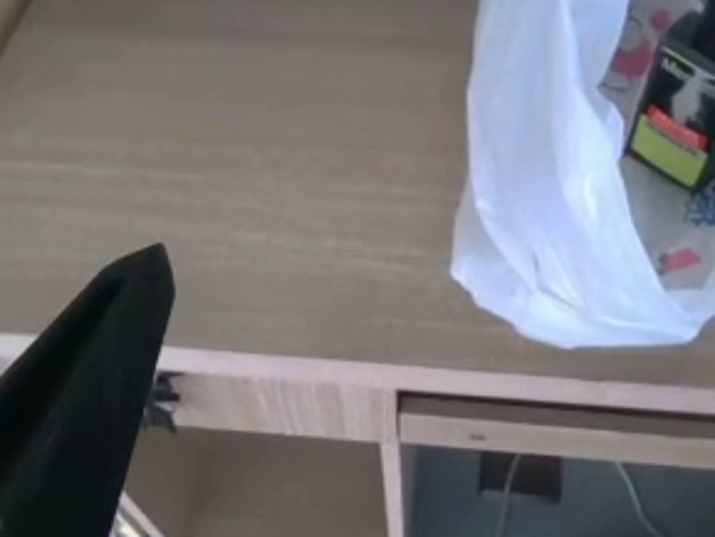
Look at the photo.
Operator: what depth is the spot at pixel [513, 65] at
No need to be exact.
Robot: ~0.42 metres
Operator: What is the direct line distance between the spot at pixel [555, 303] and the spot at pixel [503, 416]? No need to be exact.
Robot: ~0.14 metres
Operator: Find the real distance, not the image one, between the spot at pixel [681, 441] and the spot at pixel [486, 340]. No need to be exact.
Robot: ~0.17 metres
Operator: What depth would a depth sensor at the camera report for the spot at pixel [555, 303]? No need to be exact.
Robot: ~0.40 metres
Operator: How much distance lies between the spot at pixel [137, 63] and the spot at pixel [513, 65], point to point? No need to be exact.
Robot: ~0.30 metres
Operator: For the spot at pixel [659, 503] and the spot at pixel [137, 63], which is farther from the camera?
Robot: The spot at pixel [659, 503]
